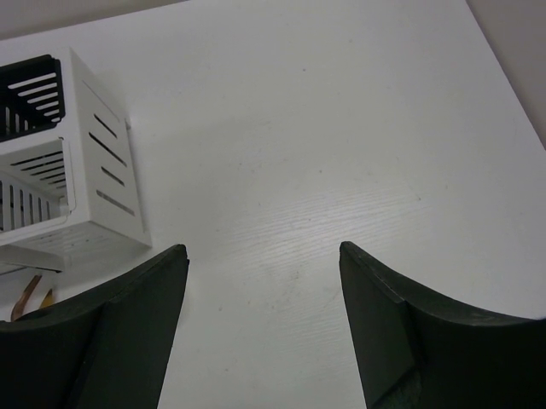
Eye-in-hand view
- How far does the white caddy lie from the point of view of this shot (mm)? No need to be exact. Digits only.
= 300
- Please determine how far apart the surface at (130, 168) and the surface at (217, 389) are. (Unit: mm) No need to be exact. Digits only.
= 270
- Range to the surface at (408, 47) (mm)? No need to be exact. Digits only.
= 477
